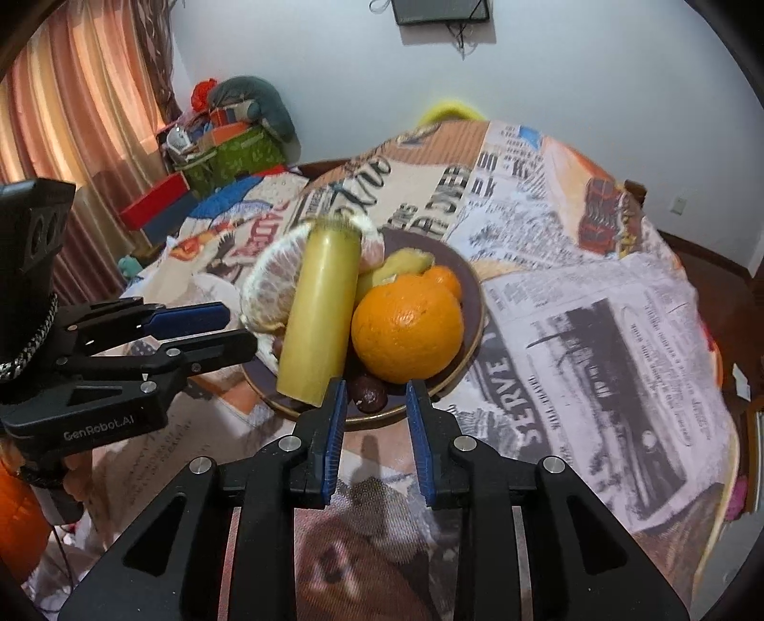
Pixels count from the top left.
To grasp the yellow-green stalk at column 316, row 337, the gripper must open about 3 centimetres.
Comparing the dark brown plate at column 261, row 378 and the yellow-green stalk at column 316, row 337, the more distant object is the dark brown plate.
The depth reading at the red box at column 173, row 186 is 86 centimetres.
